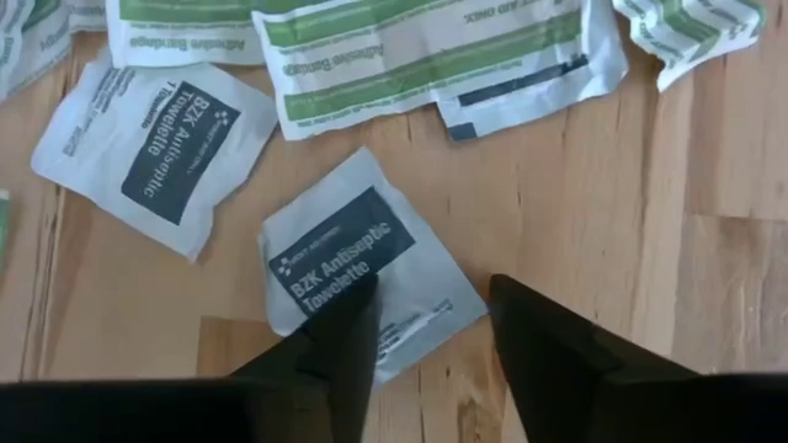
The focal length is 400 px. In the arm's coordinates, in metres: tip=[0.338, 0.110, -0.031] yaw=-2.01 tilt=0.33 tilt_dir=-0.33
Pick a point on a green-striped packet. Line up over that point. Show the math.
Green-striped packet: at (687, 31)
Spot straight below the gripper: (439, 289)
Offset right in the picture ≈ 0.052 m
Offset up in the picture ≈ 0.061 m
Picture right, in the arm's axes = (cos(yaw), sin(yaw)) = (cos(-2.01), sin(-2.01)) = (-0.425, -0.905)
Picture up, in the arm's axes = (-sin(yaw), cos(yaw)) = (0.905, -0.425)
Move = offset right × picture right + offset up × picture up = 0.052 × (-0.425, -0.905) + 0.061 × (0.905, -0.425) = (0.033, -0.073) m
New position = tip + move = (0.338, 0.110) + (0.033, -0.073) = (0.371, 0.037) m
Length of the move = √(0.033² + (-0.073)²) = 0.080 m
Lined up already (within 0.02 m)? 0.080 ≥ 0.02, so no
